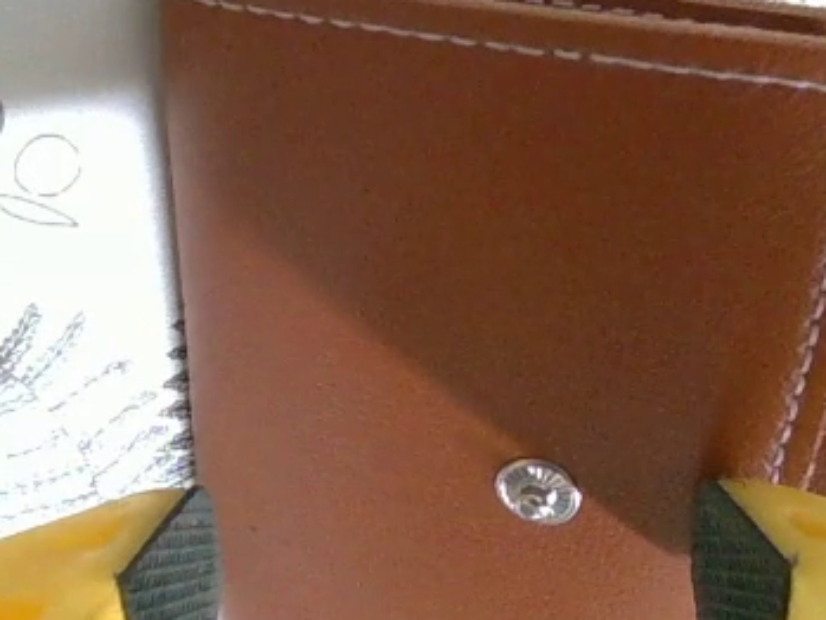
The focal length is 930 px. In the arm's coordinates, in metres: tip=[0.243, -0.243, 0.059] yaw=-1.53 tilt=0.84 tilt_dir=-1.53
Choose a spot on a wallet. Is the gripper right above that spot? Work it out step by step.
Wallet: at (543, 244)
Going straight down, the gripper lands at: (300, 419)
Error right in the image ~ 0.014 m
Error up in the image ~ 0.026 m
Image right, in the arm's axes = (cos(yaw), sin(yaw)) = (cos(-1.53), sin(-1.53)) = (0.041, -0.999)
Image up, in the arm's axes = (-sin(yaw), cos(yaw)) = (0.999, 0.041)
Move = error right * image right + error up * image up = 0.014 * (0.041, -0.999) + 0.026 * (0.999, 0.041) = (0.027, -0.013) m
Goal = tip + move = (0.243, -0.243) + (0.027, -0.013) = (0.270, -0.256) m
Distance to move = sqrt(0.027**2 + (-0.013)**2) = 0.030 m
Lined up (within 0.02 m)? 0.030 >= 0.02, so no
